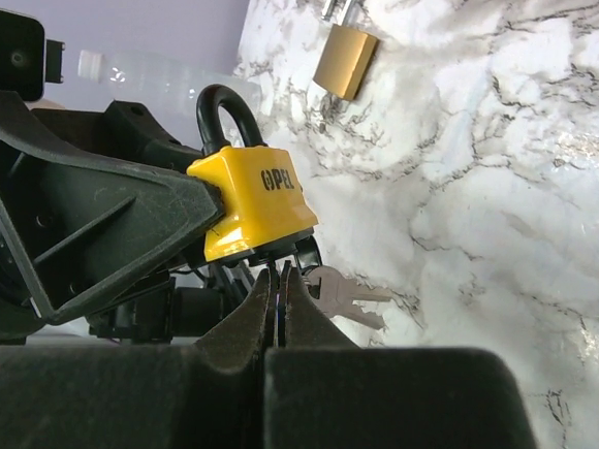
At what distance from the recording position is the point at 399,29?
28.7 cm

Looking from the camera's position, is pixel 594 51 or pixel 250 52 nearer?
pixel 594 51

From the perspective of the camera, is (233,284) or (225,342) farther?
(233,284)

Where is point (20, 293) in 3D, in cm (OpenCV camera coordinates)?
(-14.4, 3.6, 20.6)

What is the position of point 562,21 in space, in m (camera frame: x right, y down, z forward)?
(0.119, -0.092, 0.182)

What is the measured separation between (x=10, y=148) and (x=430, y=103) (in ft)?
0.723

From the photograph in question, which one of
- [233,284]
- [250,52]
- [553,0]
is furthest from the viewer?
[250,52]

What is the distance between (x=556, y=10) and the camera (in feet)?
0.606

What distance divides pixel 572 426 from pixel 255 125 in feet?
0.567

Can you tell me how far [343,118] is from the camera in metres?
0.338

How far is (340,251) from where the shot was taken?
1.039 ft

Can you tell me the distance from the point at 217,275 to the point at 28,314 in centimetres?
34.2

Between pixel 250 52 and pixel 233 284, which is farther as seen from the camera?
pixel 250 52

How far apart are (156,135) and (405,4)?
7.82 inches

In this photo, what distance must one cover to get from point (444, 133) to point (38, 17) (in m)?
0.604

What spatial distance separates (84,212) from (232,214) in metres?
0.065

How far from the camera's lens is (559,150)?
17.6 cm

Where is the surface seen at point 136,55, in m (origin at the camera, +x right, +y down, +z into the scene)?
(-0.187, -0.194, 0.462)

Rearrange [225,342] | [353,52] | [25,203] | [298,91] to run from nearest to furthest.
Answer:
[225,342] < [25,203] < [353,52] < [298,91]

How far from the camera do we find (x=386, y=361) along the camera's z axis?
0.110ft

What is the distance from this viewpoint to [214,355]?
0.073 m

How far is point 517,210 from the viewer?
0.623 ft

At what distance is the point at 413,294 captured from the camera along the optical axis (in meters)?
0.242
